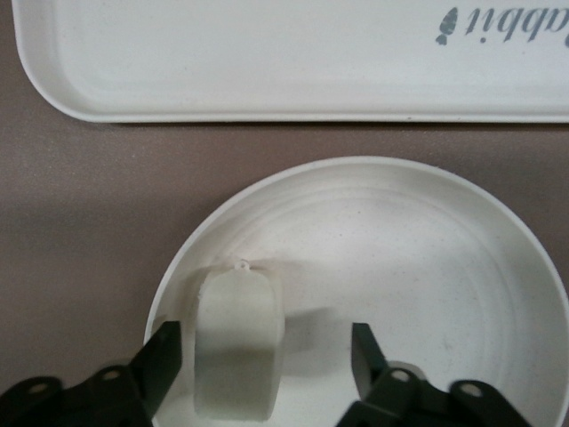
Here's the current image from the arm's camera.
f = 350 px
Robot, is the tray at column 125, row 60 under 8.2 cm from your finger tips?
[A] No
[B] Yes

[A] No

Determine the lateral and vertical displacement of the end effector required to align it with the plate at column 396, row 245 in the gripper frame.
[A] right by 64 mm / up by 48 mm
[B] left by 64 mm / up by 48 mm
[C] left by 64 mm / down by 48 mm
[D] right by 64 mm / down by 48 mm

[A] right by 64 mm / up by 48 mm

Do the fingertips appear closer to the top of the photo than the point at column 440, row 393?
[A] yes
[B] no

[A] yes

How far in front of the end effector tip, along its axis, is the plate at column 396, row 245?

11 mm

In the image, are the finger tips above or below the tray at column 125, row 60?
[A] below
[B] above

[A] below

